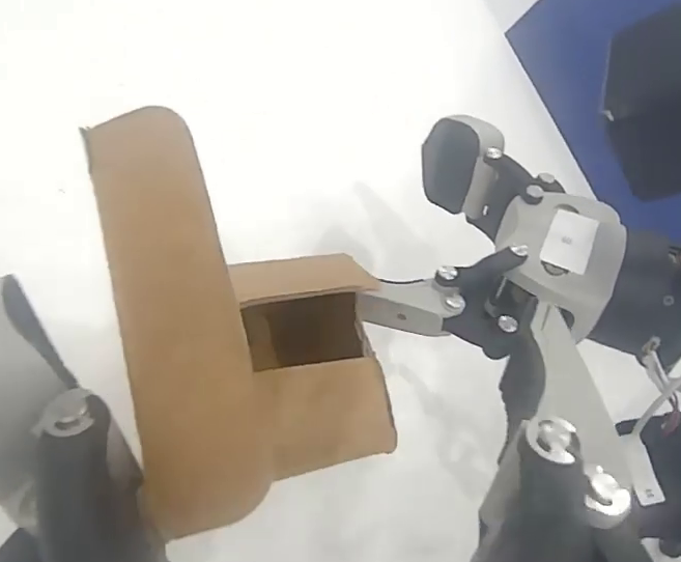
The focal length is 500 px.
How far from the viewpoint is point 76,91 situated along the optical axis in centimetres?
26.4

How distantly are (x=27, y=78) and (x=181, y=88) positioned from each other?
8.4 centimetres

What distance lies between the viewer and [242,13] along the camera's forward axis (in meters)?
0.347

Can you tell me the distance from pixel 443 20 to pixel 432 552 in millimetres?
450

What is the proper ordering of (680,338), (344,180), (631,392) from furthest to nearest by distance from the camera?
(631,392) > (344,180) > (680,338)

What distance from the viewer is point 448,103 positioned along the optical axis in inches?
16.97

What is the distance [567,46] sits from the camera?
1.758 ft

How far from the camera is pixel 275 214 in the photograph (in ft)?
0.987

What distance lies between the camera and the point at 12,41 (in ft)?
0.838

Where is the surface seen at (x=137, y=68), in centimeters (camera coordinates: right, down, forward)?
(-12.0, -12.6, 28.9)

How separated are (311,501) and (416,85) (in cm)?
33.1

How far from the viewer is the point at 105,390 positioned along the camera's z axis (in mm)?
219

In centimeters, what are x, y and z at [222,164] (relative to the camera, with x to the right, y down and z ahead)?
(-7.0, -7.0, 29.5)

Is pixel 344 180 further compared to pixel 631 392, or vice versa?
pixel 631 392

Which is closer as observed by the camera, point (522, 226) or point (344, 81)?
point (522, 226)

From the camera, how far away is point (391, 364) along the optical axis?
0.305 metres

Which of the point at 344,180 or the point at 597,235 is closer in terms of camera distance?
the point at 597,235

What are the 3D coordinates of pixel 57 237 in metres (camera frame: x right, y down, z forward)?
(-0.137, -0.021, 0.232)

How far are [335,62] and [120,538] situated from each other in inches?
14.61

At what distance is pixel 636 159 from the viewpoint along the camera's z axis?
0.483 feet

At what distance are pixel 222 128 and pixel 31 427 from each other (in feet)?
0.840

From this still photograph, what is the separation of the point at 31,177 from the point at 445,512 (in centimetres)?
28.9

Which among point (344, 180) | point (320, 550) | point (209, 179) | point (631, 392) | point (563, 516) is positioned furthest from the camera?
point (631, 392)
